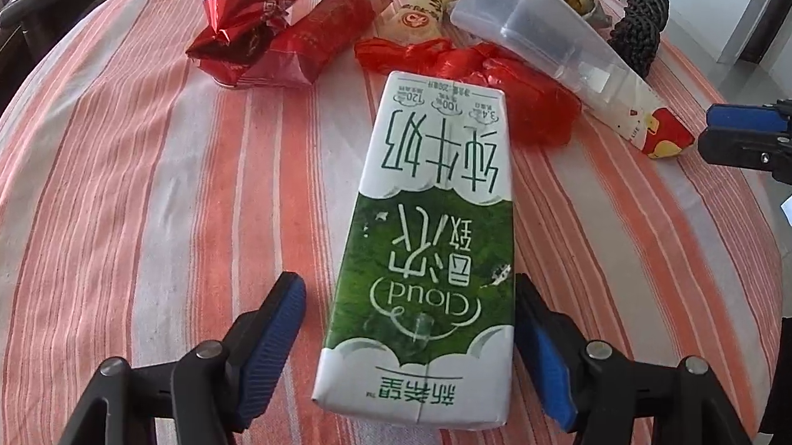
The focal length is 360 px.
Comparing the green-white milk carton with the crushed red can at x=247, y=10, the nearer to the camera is the green-white milk carton.
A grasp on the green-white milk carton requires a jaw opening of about five centimetres.
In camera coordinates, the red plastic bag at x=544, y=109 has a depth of sixteen centimetres.
